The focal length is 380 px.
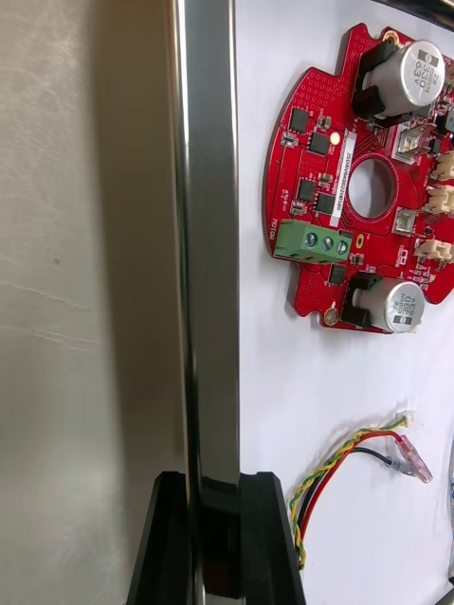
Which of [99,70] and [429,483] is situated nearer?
[99,70]

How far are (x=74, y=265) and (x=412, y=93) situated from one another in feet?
0.362

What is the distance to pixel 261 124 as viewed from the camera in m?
0.110

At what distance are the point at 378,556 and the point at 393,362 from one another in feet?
0.357

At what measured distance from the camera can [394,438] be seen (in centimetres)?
17.7

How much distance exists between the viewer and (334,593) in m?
0.179

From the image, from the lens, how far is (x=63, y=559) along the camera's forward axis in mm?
103

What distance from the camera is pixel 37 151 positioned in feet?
0.266

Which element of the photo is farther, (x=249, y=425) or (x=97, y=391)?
(x=249, y=425)

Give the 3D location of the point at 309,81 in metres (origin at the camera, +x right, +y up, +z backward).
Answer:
(0.025, 0.067, -0.113)

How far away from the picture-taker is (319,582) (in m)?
0.171

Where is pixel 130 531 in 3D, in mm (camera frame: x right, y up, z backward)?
(-30, -70, -113)

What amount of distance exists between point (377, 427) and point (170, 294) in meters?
0.121

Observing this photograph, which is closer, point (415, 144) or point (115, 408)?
point (115, 408)

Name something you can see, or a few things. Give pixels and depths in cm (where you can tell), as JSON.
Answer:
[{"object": "metal tray", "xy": [210, 237]}, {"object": "circuit board", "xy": [363, 180], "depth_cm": 13.2}]

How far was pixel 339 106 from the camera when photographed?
120 mm

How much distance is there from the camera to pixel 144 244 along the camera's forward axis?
0.321 ft

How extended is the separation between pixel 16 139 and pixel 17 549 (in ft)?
0.334
